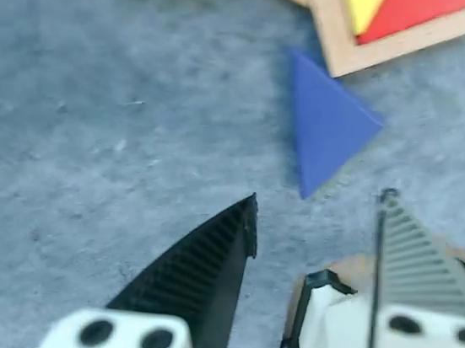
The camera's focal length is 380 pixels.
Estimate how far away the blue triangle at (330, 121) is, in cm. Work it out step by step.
True size ≈ 3.4 cm
Endpoints: (294, 124), (383, 119)
Apparent size = sqrt((383 - 294)^2 + (124 - 119)^2) = 89 px
Depth = focal length * true size / apparent size = 380 * 3.4 / 89 = 14.5 cm
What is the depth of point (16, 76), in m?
0.143
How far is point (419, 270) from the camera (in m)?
0.090
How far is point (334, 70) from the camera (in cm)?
13.5
